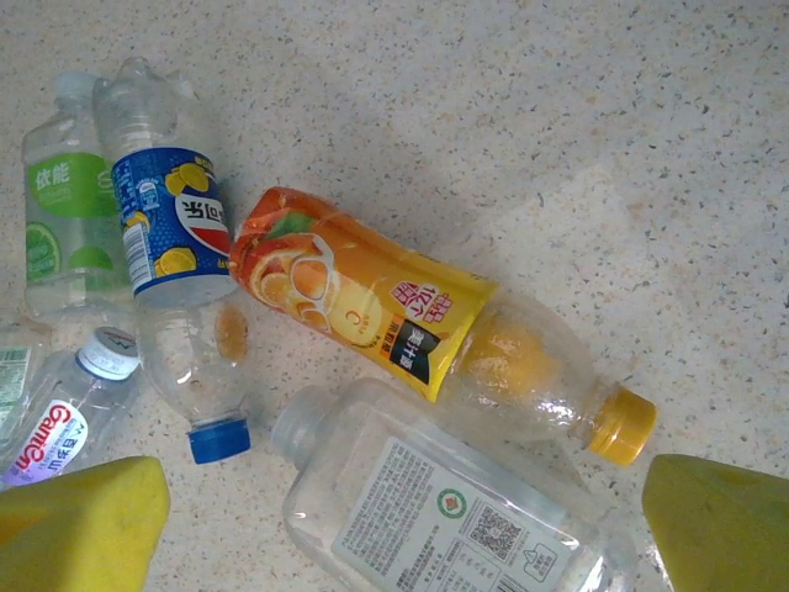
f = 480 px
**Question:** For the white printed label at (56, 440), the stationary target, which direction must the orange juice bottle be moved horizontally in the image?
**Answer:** left

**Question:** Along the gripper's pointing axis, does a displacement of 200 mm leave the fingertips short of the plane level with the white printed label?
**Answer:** no

